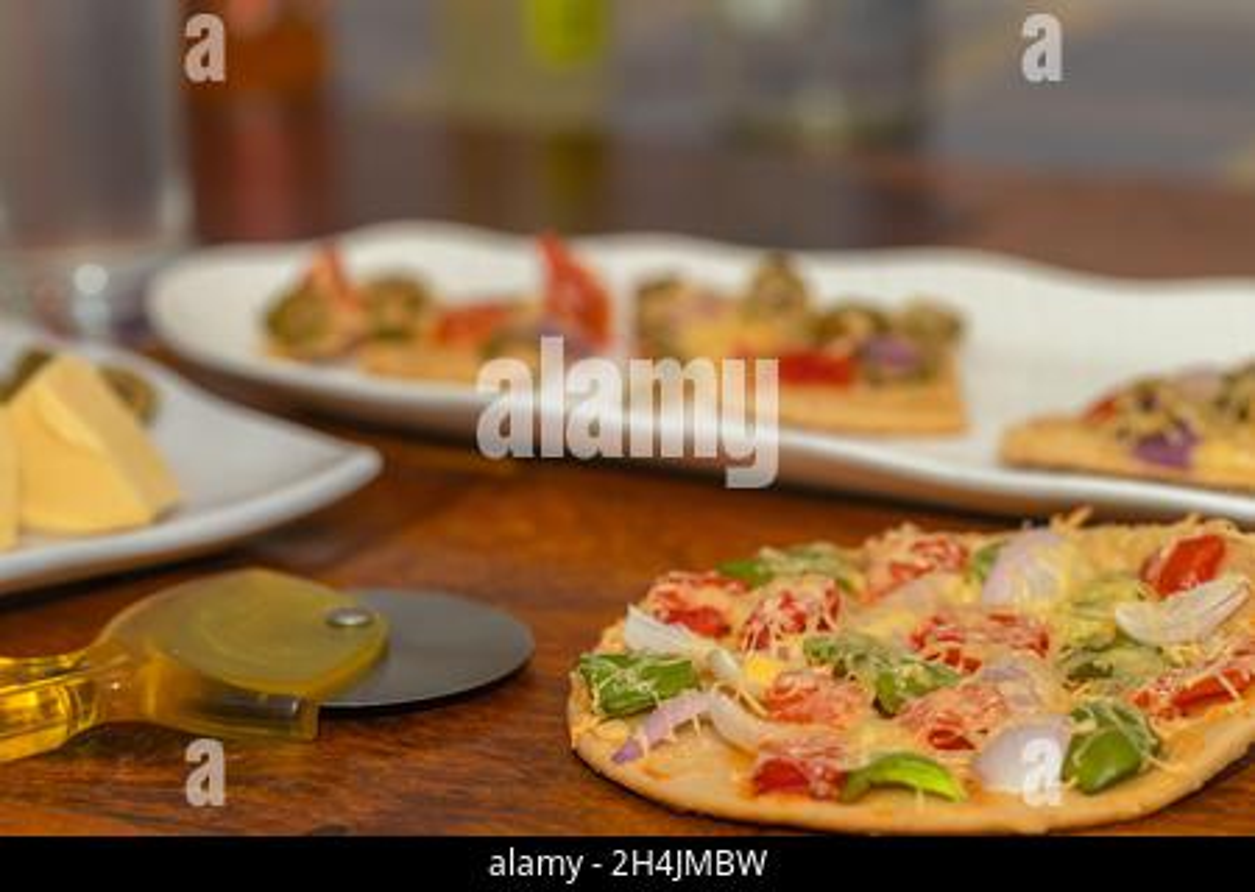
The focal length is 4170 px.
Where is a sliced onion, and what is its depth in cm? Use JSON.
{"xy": [1183, 611], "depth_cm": 86.8}
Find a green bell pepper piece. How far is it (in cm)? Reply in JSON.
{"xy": [796, 564], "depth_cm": 91.0}
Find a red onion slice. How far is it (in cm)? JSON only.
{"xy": [662, 726], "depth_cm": 83.9}
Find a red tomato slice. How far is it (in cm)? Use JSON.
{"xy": [573, 294], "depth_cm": 114.2}
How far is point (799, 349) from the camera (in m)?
1.097
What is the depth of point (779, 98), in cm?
153.7
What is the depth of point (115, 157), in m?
1.230
